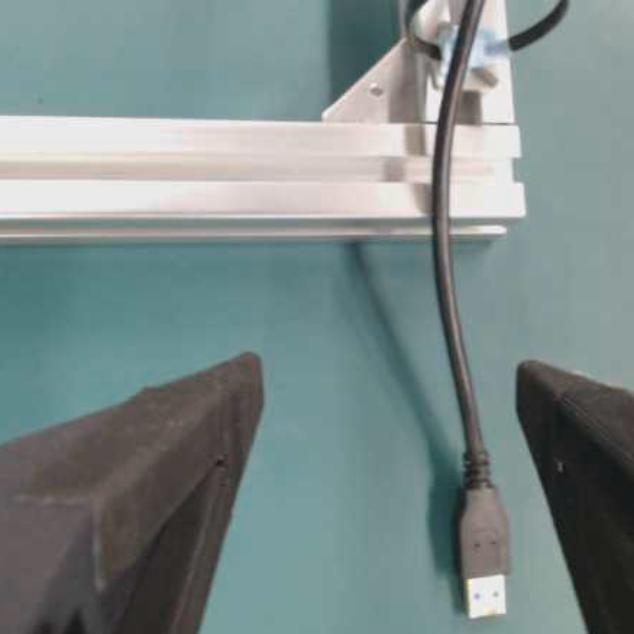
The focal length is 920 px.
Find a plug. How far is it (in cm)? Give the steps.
Position in the image: (485, 524)
Edges: (481, 485), (488, 616)
Apparent span = √((488 − 481)² + (616 − 485)²) = 131 px
Actual span ≈ 4.1 cm
Depth = focal length × actual span ÷ apparent span = 920 × 4.1 ÷ 131 = 28.8 cm
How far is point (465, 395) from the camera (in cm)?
28.0
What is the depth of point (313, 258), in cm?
29.4
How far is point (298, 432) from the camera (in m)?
0.285
